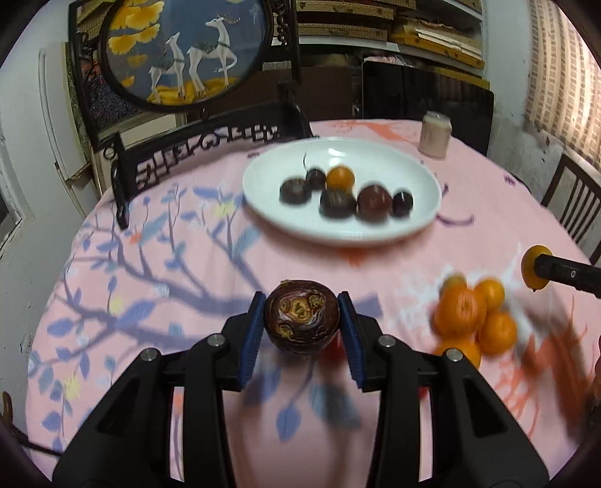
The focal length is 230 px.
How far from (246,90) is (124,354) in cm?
113.3

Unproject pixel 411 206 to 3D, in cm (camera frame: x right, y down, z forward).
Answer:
(12.6, -3.6, 24.0)

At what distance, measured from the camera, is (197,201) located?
0.301 metres

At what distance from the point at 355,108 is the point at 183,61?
99.4cm

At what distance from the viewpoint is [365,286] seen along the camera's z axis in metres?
0.196

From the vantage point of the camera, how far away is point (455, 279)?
0.170 m

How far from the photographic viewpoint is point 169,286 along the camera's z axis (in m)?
0.202

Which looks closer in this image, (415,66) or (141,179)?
(141,179)

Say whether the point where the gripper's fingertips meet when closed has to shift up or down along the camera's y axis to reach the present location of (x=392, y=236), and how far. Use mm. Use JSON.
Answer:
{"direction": "up", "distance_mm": 36}

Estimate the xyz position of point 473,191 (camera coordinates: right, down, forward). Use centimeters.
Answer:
(29.4, -8.0, 30.6)

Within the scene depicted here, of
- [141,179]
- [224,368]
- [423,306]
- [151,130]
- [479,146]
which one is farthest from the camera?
[479,146]

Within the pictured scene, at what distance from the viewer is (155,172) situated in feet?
1.111

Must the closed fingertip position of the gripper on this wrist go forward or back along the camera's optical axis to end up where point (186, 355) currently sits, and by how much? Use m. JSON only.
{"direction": "back", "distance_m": 0.058}

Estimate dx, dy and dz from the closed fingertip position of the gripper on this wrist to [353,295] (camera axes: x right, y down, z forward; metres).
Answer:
(0.045, 0.014, 0.060)

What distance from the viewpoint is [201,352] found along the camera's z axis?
0.069m

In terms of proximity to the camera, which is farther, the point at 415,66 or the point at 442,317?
the point at 415,66

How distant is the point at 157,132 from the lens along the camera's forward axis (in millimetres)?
894

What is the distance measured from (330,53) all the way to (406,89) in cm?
44.2

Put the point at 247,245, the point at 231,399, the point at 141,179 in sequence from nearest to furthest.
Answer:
the point at 231,399, the point at 247,245, the point at 141,179

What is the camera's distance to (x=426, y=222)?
20.3cm

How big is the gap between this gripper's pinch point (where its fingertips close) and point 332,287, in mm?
73

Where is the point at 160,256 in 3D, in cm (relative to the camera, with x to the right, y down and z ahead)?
(-16.3, 2.1, 23.3)

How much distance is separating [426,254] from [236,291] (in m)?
0.194

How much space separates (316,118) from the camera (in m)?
1.052

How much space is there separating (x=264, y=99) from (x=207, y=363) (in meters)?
1.160

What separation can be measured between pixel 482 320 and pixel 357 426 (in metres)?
0.122

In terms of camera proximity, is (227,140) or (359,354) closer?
(359,354)
